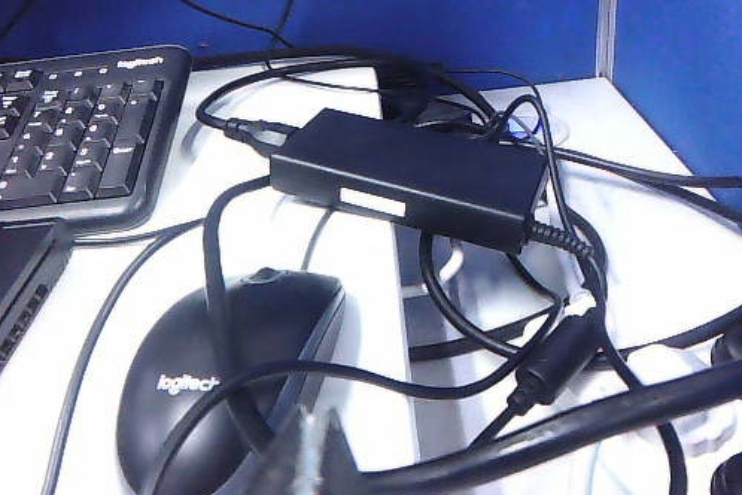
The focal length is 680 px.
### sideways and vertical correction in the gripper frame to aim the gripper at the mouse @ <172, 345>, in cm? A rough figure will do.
left by 6 centimeters, down by 9 centimeters

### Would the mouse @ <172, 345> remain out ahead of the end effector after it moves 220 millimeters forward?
no

